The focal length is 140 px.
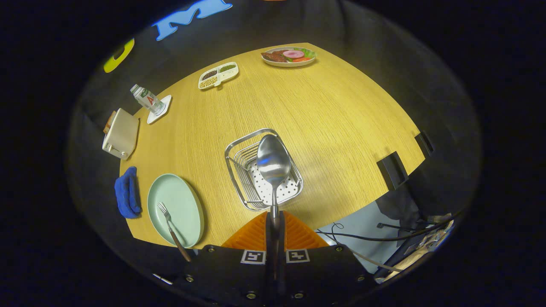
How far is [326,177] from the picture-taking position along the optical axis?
0.237 m

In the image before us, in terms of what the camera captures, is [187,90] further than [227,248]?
Yes

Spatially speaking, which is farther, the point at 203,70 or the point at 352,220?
the point at 352,220

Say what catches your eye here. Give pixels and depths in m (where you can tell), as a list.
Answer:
- spoon (273, 164)
- fork (172, 230): 0.223 m
- wire cutlery holder (239, 149)

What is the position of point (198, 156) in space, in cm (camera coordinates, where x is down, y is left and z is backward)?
(-0.7, 17.9, -28.8)

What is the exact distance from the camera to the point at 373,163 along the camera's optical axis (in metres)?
0.231

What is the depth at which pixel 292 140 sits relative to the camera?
27.1 cm

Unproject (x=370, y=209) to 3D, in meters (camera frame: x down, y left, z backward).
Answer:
(0.418, -0.690, -0.789)

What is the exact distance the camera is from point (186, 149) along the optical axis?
30.1 cm

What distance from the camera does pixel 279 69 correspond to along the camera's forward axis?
0.367 metres

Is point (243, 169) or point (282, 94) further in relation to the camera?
point (282, 94)

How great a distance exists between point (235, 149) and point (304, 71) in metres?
0.350

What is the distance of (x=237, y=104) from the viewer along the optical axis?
32.7cm

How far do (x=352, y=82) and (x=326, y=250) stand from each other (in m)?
0.459

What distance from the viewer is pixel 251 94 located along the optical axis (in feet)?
1.094

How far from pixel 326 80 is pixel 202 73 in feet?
1.681

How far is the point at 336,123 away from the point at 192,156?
33.9 cm

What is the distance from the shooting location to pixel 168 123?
0.353 meters
